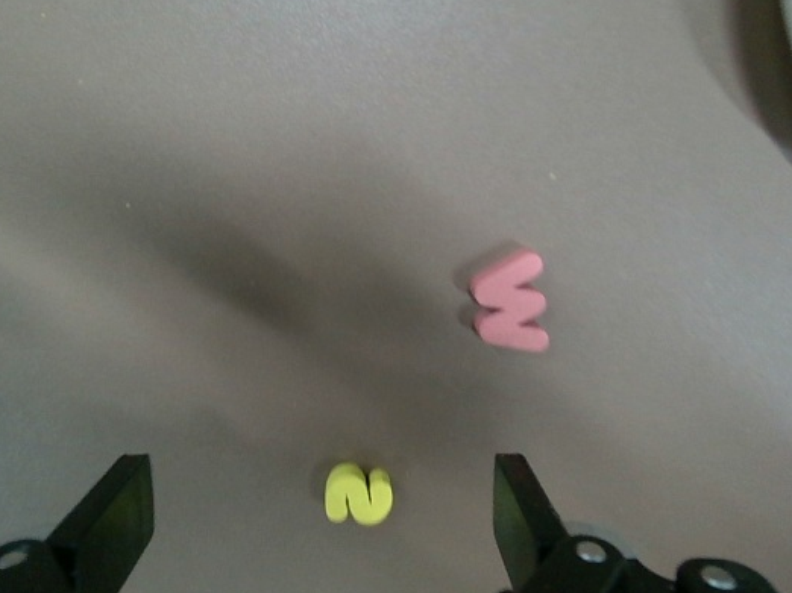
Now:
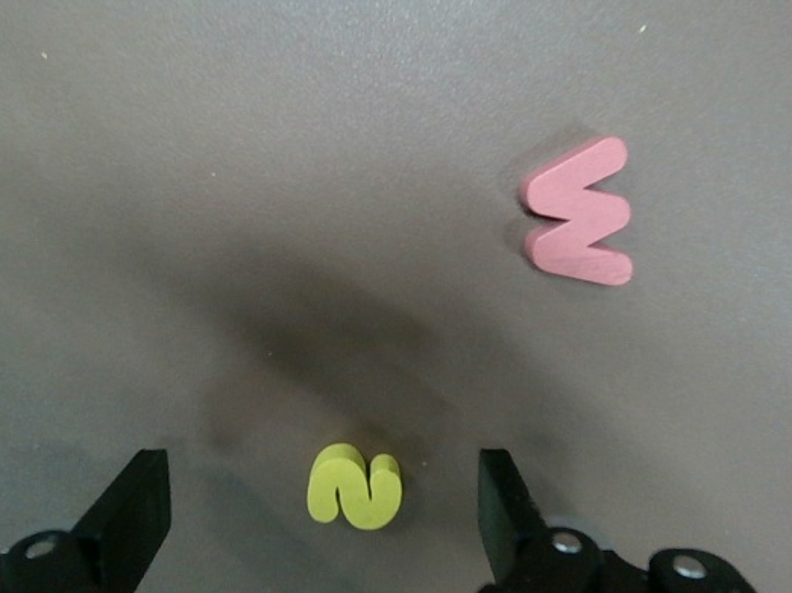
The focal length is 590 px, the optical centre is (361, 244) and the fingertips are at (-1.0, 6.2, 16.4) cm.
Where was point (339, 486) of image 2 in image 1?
[347, 494]
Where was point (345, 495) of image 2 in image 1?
[352, 500]
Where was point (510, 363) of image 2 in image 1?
[466, 404]
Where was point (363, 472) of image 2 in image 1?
[364, 483]
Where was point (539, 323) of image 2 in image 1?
[486, 376]
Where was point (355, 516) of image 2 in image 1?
[360, 516]
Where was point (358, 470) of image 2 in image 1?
[361, 482]
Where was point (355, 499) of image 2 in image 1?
[360, 503]
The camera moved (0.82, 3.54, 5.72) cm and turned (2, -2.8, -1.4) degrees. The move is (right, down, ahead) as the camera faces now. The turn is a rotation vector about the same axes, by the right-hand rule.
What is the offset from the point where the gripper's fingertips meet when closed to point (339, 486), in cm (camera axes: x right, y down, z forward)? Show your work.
In image 1: (347, 494)
Lens distortion: small
With the camera's turn undone = (347, 494) rotated by (-2, 2.8, 1.4) degrees = (369, 519)
Disparity in y = 519 − 486 = 33 px
Pixels from centre = 519 − 244 = 275 px
Depth = (focal length × move down − pixels from centre × move ahead) / disparity = (590 × 3.54 − 275 × 5.72) / 33 = (2088.6 − 1573) / 33 = 515.6 / 33 = 15.6 cm
Right of the camera = (x − centre x) × depth / focal length = (339 − 361) × 15.6 / 590 = -0.6 cm
Down from the camera = (y − centre y) × depth / focal length = (486 − 244) × 15.6 / 590 = 6.4 cm
Offset = (right, down, depth) − fingertips = (-0.6, 6.4, 15.6) − (-1.0, 6.2, 16.4) = (0.4, 0.2, -0.8) cm
Between the fingers? yes
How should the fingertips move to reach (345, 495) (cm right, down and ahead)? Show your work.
In image 1: (352, 500)
Lens distortion: small
With the camera's turn undone = (352, 500) rotated by (-2, 2.8, 1.4) degrees = (374, 525)
Disparity in y = 525 − 495 = 30 px
Pixels from centre = 525 − 244 = 281 px
Depth = (focal length × move down − pixels from centre × move ahead) / disparity = (590 × 3.54 − 281 × 5.72) / 30 = (2088.6 − 1607.32) / 30 = 481.28 / 30 = 16.0 cm
Right of the camera = (x − centre x) × depth / focal length = (345 − 361) × 16.0 / 590 = -0.4 cm
Down from the camera = (y − centre y) × depth / focal length = (495 − 244) × 16.0 / 590 = 6.8 cm
Offset = (right, down, depth) − fingertips = (-0.4, 6.8, 16.0) − (-1.0, 6.2, 16.4) = (0.6, 0.6, -0.4) cm
Between the fingers? yes
